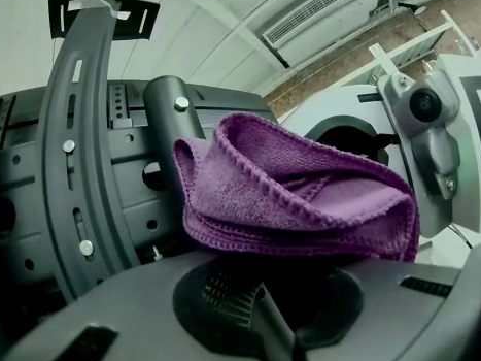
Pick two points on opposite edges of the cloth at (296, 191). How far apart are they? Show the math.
True span ~ 5.3 cm
Edges: (293, 254), (299, 136)
Apparent span = sqrt((299 - 293)**2 + (254 - 136)**2) = 118 px
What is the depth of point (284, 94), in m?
2.210
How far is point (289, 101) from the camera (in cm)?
218.4
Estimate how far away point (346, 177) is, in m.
0.069
